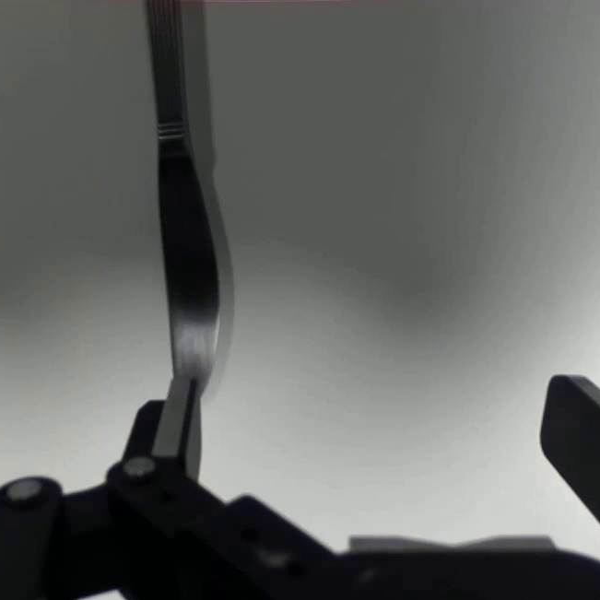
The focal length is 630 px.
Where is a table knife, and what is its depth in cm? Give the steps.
Position in the image: (188, 250)
Opposite edges: (160, 198), (214, 193)
Size in the image = √((214 − 160)² + (198 − 193)²) = 54 px
Actual size ≈ 1.9 cm
Depth = focal length × actual size / size in the image = 630 × 1.9 / 54 = 22.2 cm
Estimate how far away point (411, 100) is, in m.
0.21
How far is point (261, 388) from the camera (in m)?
0.24
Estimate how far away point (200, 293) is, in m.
0.23
